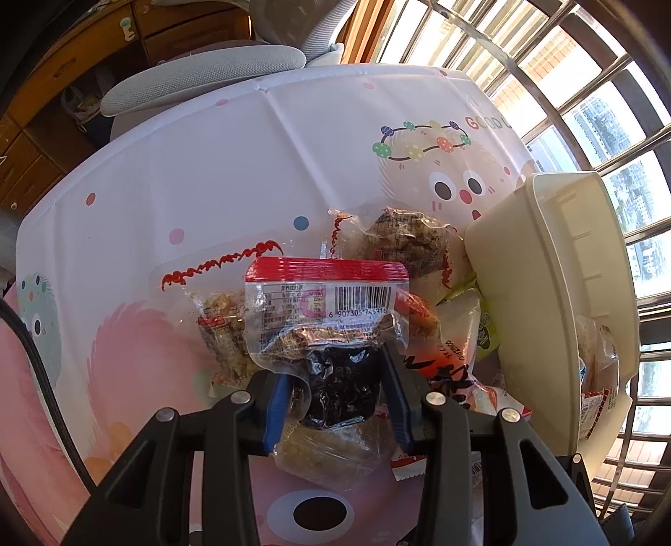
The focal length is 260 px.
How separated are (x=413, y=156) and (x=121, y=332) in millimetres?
274

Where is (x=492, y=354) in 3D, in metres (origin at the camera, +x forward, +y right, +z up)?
(0.186, 0.136, -0.059)

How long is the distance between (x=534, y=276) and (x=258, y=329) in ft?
0.52

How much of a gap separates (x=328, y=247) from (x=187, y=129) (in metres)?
0.16

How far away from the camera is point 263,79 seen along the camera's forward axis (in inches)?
7.42

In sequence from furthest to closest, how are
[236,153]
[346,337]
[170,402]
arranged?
[236,153] → [170,402] → [346,337]

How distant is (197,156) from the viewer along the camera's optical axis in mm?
166

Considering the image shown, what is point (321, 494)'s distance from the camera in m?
0.14

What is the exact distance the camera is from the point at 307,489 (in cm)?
14.3

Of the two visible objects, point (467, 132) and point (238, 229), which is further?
point (467, 132)

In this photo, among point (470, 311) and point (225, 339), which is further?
point (470, 311)

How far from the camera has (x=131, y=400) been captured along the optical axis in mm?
129

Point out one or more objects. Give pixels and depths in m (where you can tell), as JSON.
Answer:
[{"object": "cream plastic bin", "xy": [558, 294]}, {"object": "grey chair", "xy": [201, 80], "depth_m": 0.167}]

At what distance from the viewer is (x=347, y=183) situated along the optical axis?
7.26 inches

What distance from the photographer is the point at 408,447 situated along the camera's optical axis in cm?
6.4

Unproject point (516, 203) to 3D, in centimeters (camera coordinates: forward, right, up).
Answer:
(12.5, 11.2, 5.0)

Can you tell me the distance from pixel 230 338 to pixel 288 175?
123mm

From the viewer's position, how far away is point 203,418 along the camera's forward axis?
7.0 centimetres
